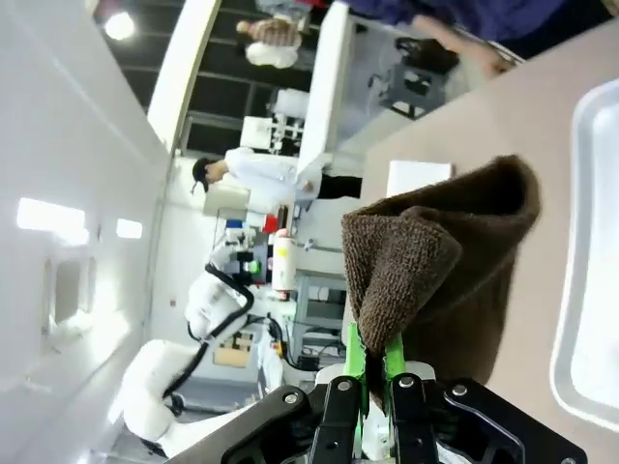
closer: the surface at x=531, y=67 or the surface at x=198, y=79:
surface at x=531, y=67
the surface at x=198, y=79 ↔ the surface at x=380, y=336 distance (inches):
236.7
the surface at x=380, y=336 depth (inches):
4.7
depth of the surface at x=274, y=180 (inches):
91.4
